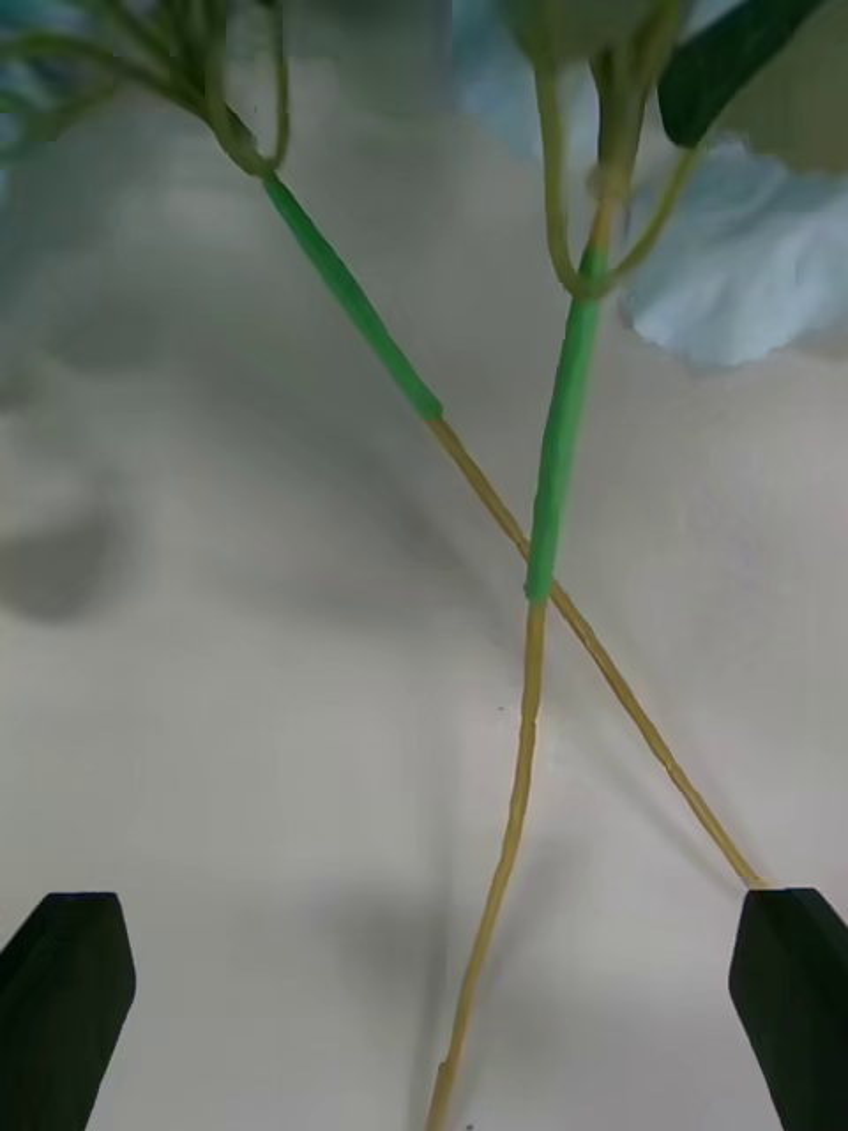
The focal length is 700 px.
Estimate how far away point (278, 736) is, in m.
0.155
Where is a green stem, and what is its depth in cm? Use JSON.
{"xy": [317, 250], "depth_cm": 13.5}
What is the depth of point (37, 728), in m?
0.168
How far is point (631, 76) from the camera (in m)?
0.114
